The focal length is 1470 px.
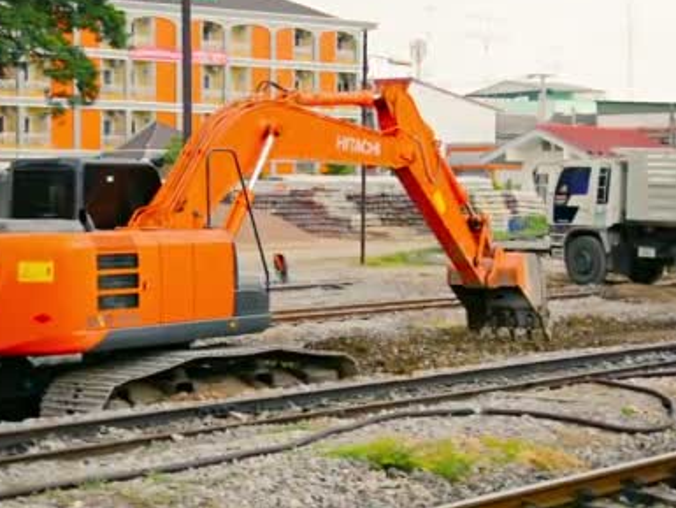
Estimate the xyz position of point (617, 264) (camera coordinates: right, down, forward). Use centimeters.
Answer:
(605, 23, 3190)

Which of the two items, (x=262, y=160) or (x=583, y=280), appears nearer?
(x=262, y=160)

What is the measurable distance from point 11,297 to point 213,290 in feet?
7.63

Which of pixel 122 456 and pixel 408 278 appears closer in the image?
pixel 122 456

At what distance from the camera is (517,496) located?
32.3 ft

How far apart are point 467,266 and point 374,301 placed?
27.3ft

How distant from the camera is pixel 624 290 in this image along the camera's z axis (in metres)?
30.5

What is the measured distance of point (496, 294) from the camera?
20328 mm

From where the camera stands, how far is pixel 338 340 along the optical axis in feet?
68.2

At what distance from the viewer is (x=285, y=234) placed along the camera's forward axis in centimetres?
5891

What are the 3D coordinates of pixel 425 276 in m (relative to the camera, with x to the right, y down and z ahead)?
(2.12, 0.55, 35.49)

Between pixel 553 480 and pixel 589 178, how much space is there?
872 inches

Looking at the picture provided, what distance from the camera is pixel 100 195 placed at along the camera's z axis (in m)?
15.0

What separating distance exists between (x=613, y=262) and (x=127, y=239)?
19830 mm

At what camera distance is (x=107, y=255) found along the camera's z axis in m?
13.4

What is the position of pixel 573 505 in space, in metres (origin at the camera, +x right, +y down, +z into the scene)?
(1.63, 1.74, 10.21)

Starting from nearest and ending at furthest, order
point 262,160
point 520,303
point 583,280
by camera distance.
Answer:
point 262,160 → point 520,303 → point 583,280

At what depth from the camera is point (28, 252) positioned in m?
12.9

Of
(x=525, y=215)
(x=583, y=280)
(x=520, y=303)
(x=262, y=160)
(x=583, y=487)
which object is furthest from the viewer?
(x=525, y=215)

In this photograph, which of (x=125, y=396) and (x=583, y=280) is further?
(x=583, y=280)

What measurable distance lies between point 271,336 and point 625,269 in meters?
13.2

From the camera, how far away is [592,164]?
1260 inches

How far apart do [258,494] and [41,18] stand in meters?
37.7
